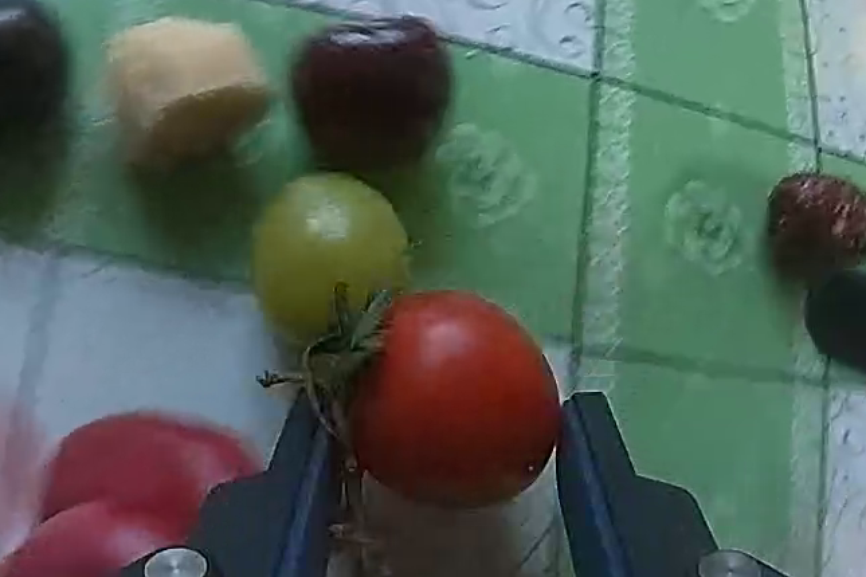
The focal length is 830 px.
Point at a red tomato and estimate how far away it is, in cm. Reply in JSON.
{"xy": [459, 401], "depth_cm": 10.8}
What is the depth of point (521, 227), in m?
0.160
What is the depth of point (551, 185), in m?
0.164
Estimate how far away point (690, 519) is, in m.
0.089
